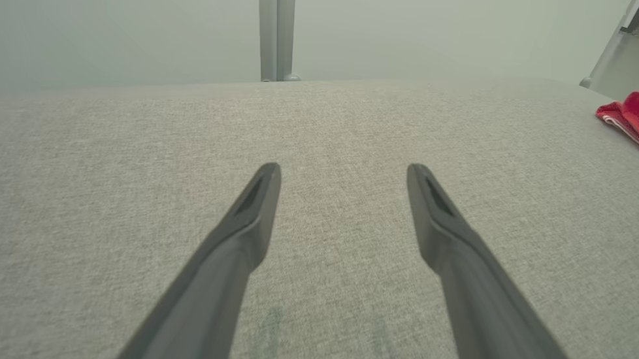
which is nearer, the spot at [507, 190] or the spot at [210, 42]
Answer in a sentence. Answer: Of the spot at [507, 190] and the spot at [210, 42], the shallower in depth is the spot at [507, 190].
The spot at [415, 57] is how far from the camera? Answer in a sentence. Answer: In this image, the depth of the spot at [415, 57] is roughly 29.1 in.
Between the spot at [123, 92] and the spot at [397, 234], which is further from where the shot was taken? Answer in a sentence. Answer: Between the spot at [123, 92] and the spot at [397, 234], the one that lies farther from the camera is the spot at [123, 92].
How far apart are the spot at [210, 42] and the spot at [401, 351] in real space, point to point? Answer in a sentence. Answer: Between the spot at [210, 42] and the spot at [401, 351], the distance is 23.7 in.
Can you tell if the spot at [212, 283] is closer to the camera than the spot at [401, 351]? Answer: Yes
